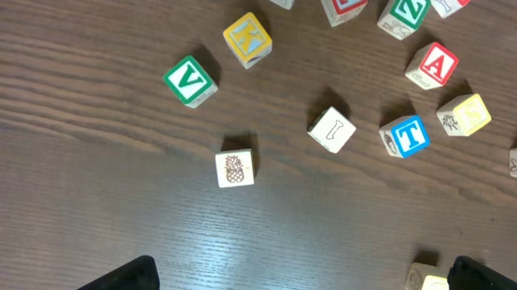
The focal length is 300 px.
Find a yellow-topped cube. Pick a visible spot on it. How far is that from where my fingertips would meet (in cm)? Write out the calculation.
Where the fingertips would meet: at (298, 275), depth ≈ 9.5 cm
Yellow-topped cube: at (247, 38), depth ≈ 24.9 cm
Ahead = object depth - fingertip depth = 24.9 - 9.5 = 15.4 cm
Right of the fingertips ≈ -4.3 cm
Down from the fingertips ≈ -14.0 cm
Total distance = sqrt(ahead^2 + right^2 + down^2) = sqrt(15.4^2 + (-4.3)^2 + (-14.0)^2) = 21.3 cm
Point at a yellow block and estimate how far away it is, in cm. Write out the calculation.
Pixel: (471, 115)
Opposite edges: (458, 122), (485, 107)
Apparent size = sqrt((485 - 458)^2 + (122 - 107)^2) = 31 px
Physical size ≈ 3.0 cm
Distance from the camera = focal length * physical size / apparent size = 300 * 3.0 / 31 = 29.0 cm
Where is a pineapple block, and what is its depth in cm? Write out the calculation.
Pixel: (235, 159)
Opposite edges: (216, 170), (252, 166)
Apparent size = sqrt((252 - 216)^2 + (170 - 166)^2) = 36 px
Physical size ≈ 3.1 cm
Distance from the camera = focal length * physical size / apparent size = 300 * 3.1 / 36 = 25.8 cm
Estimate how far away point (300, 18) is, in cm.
28.1
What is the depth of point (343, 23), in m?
0.29
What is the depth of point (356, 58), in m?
0.29
